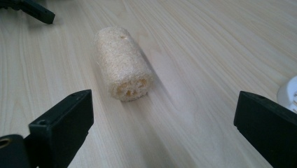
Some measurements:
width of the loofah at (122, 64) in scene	4 cm
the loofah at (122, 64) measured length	9 cm
